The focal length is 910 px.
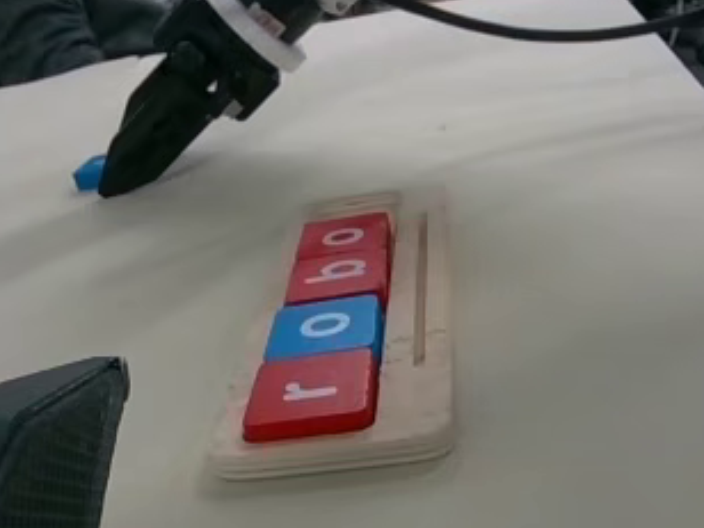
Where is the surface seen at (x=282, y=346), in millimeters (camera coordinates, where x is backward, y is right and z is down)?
(-239, -18, 22)

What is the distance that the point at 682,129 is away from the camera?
1.178 feet

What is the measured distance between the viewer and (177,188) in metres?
0.412

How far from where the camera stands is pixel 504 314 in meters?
0.256

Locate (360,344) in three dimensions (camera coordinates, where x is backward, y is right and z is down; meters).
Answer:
(-0.232, 0.002, 0.021)

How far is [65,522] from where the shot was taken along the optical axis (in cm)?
8.0

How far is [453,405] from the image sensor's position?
8.27 inches

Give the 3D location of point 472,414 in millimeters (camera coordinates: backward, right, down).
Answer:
(-215, 29, 37)

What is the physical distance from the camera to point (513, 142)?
374 millimetres

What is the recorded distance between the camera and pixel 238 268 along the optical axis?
326mm

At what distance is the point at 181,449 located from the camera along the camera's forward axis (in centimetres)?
22.7

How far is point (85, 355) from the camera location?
28.7 cm
